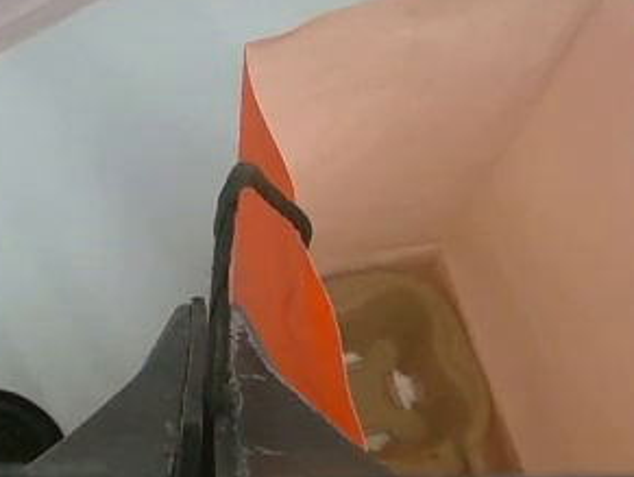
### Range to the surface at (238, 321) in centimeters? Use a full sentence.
Looking through the camera, the surface at (238, 321) is about 13.4 centimeters away.

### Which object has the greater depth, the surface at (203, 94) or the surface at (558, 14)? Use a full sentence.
Between the surface at (203, 94) and the surface at (558, 14), the greater distance from the camera belongs to the surface at (203, 94).

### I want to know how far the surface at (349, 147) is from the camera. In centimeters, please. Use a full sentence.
The surface at (349, 147) lies at roughly 29.7 centimeters from the camera.

